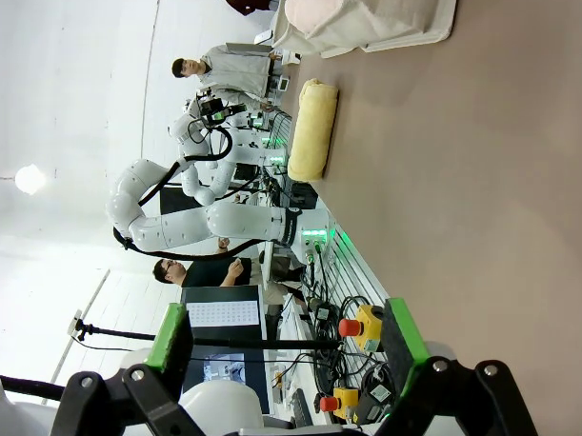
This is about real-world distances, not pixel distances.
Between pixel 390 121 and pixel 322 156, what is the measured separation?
10.90 inches

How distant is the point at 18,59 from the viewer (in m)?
3.396

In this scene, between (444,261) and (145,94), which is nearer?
(444,261)

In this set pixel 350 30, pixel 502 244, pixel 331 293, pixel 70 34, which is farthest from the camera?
pixel 70 34

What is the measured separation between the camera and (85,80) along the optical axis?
3858mm

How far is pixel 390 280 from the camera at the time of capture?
1.391 ft

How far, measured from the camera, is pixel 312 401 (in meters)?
1.029

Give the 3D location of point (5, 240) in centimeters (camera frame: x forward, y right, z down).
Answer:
(349.6, -382.0, 28.8)

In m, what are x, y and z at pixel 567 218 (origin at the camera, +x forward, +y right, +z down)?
(0.181, 0.186, 0.000)

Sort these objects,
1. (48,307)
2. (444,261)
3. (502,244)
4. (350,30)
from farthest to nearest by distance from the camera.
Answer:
1. (48,307)
2. (350,30)
3. (444,261)
4. (502,244)

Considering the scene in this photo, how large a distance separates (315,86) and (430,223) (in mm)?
434

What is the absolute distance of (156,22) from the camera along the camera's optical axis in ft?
13.098

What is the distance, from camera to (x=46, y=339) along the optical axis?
2461mm

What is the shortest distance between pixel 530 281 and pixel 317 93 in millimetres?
567

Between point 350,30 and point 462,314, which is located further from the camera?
point 350,30

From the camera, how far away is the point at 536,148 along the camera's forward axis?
211 mm

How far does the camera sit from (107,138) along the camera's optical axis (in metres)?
4.182

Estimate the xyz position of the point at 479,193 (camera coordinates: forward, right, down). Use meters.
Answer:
(0.278, 0.168, -0.022)

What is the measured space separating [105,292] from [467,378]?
379.3cm

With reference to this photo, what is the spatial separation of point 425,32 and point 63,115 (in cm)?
494.6

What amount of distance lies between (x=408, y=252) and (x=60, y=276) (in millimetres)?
3996

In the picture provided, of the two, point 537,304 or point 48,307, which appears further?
point 48,307

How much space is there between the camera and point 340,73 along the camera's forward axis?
70.6 cm
